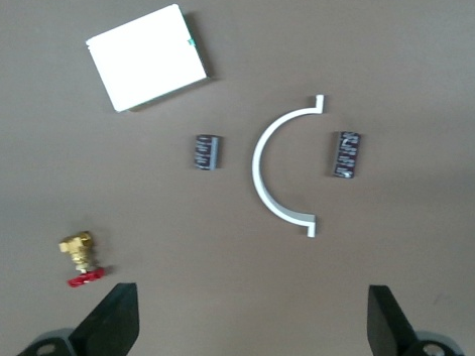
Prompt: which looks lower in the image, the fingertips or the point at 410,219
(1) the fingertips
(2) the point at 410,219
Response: 1

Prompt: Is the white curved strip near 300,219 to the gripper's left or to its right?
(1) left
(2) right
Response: 2

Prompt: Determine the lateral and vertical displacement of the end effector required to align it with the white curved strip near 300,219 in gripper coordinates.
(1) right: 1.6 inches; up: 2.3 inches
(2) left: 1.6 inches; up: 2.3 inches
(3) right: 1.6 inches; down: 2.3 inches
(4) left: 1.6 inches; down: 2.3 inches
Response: 3

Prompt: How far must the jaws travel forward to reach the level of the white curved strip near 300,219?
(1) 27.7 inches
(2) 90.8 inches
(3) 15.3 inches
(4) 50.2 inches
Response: 3

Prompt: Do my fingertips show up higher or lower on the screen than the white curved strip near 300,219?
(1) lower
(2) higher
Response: 1

